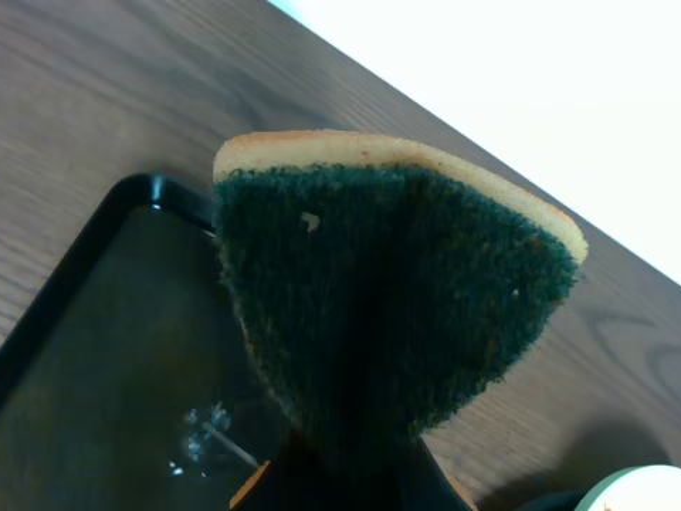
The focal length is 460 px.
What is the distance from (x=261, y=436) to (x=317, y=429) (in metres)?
0.264

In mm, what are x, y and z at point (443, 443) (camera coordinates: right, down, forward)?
(81, 148, 360)

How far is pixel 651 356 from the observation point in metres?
0.475

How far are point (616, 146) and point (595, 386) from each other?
0.740ft

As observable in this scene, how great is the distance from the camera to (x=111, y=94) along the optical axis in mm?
331

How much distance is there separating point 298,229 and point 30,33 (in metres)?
0.361

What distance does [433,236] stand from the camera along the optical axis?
0.067m

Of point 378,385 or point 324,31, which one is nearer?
point 378,385

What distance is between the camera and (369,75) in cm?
42.2

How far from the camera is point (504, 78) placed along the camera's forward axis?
1.199 ft

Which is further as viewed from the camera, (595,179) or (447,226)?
(595,179)

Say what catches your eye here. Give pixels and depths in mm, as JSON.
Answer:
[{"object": "close sponge", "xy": [389, 297], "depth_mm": 71}]

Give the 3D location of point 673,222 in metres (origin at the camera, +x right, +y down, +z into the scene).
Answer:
(0.319, -0.032, 0.430)

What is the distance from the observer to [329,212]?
66 mm

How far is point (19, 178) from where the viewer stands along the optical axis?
0.296 meters

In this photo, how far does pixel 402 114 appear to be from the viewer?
42.6 cm

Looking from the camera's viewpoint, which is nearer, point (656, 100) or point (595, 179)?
point (656, 100)

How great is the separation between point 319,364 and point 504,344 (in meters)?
0.028
